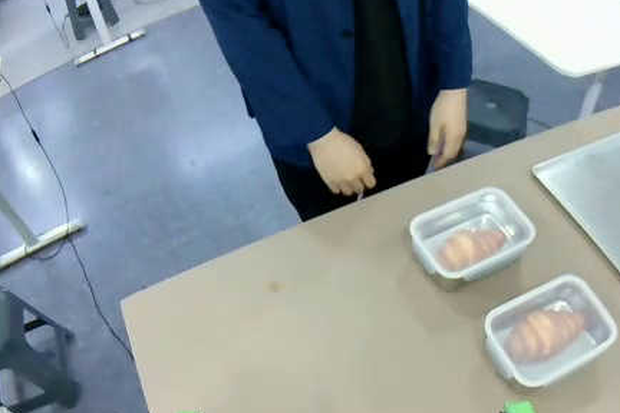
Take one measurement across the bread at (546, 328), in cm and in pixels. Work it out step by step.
True size ≈ 7.5 cm
Opposite edges: (546, 310), (546, 359)
Apparent size = 359 − 310 = 49 px
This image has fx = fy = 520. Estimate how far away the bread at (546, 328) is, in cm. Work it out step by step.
Distance = focal length × true size ÷ apparent size = 520 × 7.5 ÷ 49 = 79.6 cm
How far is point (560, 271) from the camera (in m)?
0.846
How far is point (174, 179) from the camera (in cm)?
220.4
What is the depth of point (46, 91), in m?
2.710
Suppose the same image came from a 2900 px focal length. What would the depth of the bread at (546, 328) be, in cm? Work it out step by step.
Distance = focal length × true size ÷ apparent size = 2900 × 7.5 ÷ 49 = 443.9 cm
